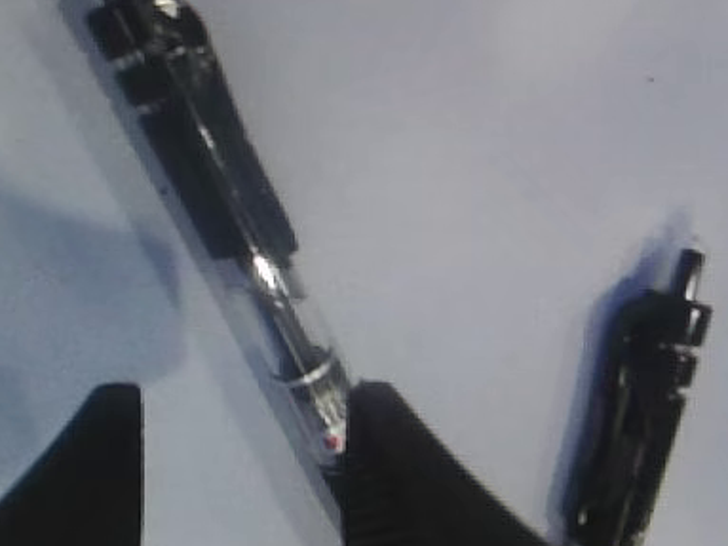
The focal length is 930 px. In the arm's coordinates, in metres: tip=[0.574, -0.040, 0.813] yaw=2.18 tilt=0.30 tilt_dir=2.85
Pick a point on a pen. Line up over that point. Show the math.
Pen: at (649, 360)
Where the gripper would land: (191, 354)
Gap right in the picture ≈ 0.083 m
Gap up in the picture ≈ -0.005 m
Picture right, in the arm's axes = (cos(yaw), sin(yaw)) = (cos(2.18), sin(2.18)) = (-0.572, 0.820)
Picture up, in the arm's axes = (-sin(yaw), cos(yaw)) = (-0.820, -0.572)
Move = gap right · picture right + gap up · picture up = 0.083 · (-0.572, 0.820) + (-0.005) · (-0.820, -0.572) = (-0.043, 0.071) m
New position = tip + move = (0.574, -0.040) + (-0.043, 0.071) = (0.531, 0.031) m
Distance to move = √((-0.043)² + 0.071²) = 0.083 m
Lined up already (within 0.02 m)? 0.083 ≥ 0.02, so no
